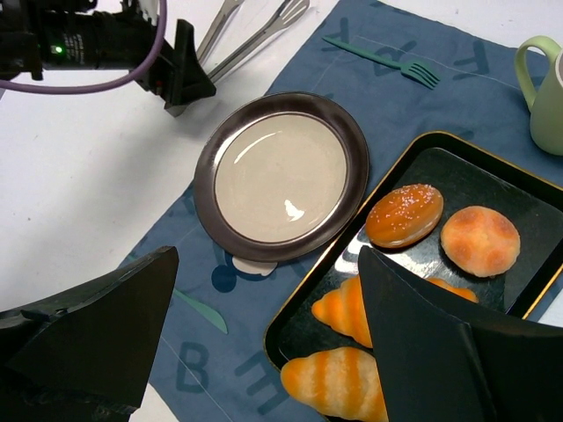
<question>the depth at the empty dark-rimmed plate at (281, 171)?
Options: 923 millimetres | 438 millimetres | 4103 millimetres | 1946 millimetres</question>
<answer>438 millimetres</answer>
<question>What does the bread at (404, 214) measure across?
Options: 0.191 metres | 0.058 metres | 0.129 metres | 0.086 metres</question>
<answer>0.058 metres</answer>
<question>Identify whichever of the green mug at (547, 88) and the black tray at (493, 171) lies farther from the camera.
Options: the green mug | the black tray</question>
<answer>the black tray</answer>
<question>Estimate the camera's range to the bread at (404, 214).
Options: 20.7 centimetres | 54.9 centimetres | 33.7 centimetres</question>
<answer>33.7 centimetres</answer>
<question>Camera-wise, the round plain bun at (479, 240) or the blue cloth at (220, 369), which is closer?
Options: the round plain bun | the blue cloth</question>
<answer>the round plain bun</answer>
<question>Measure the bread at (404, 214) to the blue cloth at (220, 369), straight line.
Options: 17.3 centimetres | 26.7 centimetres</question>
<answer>26.7 centimetres</answer>
